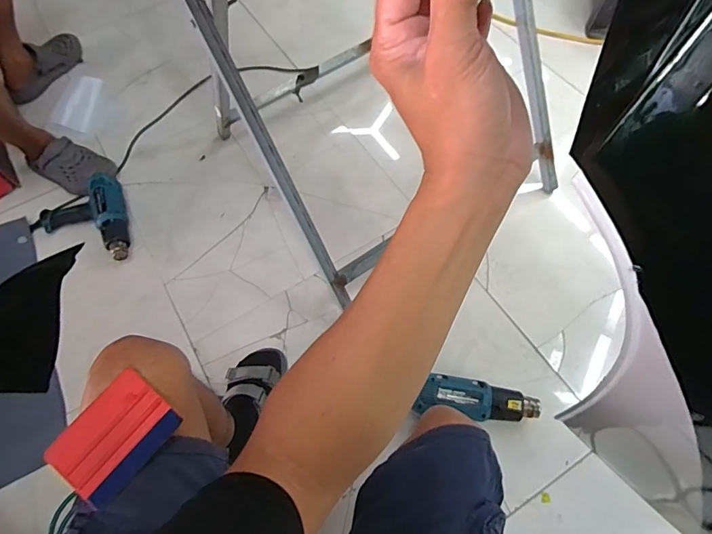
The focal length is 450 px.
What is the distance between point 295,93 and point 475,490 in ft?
3.528

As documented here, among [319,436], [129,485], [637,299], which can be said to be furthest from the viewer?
[129,485]

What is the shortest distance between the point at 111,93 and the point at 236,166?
472 mm

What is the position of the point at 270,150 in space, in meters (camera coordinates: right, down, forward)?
(-0.140, -0.192, 0.732)

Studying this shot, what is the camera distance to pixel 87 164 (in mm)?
1147

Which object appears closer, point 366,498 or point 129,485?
point 129,485

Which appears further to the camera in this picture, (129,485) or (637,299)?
(129,485)

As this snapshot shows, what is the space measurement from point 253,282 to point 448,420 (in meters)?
0.559

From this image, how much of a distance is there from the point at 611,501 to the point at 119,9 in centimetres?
192.8

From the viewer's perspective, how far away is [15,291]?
1030mm

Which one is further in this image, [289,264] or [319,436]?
[289,264]

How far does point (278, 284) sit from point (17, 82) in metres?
1.062

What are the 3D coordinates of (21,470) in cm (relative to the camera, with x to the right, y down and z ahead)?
(-65.2, 39.7, 87.0)

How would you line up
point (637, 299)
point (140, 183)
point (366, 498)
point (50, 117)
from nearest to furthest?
point (637, 299), point (366, 498), point (140, 183), point (50, 117)

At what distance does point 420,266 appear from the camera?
236 millimetres

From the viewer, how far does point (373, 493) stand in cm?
58.8

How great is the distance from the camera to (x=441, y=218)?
22.3 centimetres

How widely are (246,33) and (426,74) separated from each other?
4.838ft

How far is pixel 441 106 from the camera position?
0.652 ft

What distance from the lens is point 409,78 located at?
0.206 m

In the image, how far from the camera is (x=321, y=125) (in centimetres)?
124.1

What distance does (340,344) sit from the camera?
0.265 m

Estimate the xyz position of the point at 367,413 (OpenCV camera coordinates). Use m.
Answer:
(0.007, 0.088, 0.268)
